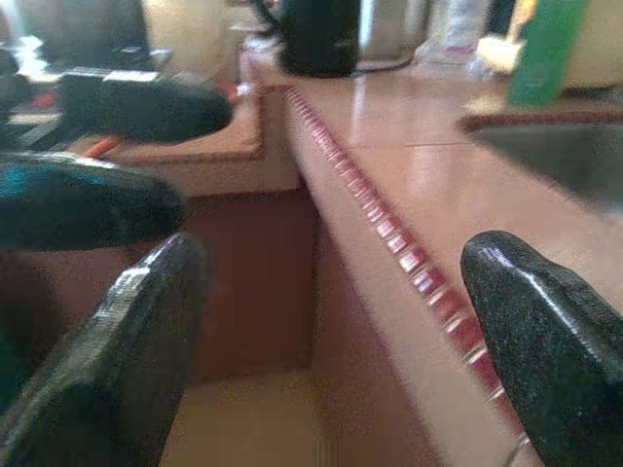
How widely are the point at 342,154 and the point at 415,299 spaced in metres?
0.20

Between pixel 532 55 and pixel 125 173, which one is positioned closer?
pixel 125 173

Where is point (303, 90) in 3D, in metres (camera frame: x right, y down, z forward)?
(-0.016, -0.216, 0.600)

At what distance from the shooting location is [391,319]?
24.8 cm

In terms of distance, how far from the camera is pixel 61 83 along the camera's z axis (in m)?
0.17

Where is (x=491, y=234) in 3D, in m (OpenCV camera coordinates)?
(0.044, 0.001, 0.097)

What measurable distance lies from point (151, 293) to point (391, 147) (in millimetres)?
361

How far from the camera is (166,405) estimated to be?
0.07m

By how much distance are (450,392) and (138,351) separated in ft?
0.54

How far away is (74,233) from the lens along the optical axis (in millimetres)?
118

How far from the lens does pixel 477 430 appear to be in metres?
0.17

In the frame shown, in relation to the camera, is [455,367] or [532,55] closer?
[455,367]

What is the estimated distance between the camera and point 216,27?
939 millimetres

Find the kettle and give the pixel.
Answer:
[316, 37]

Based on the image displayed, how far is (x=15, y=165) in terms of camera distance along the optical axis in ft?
0.36

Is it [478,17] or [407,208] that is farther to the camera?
[478,17]

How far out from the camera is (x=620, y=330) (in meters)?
0.06

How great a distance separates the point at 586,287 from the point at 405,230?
0.20 metres
